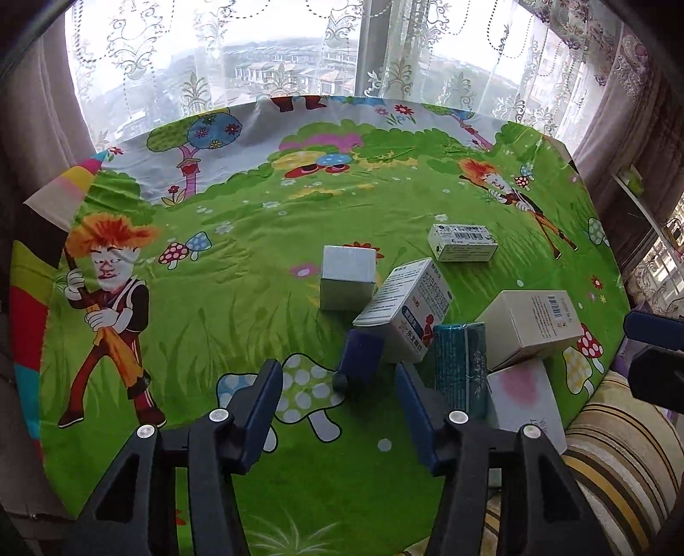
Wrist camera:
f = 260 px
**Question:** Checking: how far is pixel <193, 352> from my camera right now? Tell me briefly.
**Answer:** It's roughly 19.1 cm from the lens.

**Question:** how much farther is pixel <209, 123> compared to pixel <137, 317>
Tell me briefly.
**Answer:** Pixel <209, 123> is 15.7 cm farther back.

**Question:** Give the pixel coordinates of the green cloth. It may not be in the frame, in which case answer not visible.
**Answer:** <239, 273>

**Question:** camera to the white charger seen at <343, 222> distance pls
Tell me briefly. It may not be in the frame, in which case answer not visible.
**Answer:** not visible

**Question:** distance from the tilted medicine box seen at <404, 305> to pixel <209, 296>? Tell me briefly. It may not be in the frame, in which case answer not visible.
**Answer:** About 17.0 cm, straight-line.

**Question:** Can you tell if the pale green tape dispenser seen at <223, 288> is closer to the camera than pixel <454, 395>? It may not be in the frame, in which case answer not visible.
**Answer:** not visible

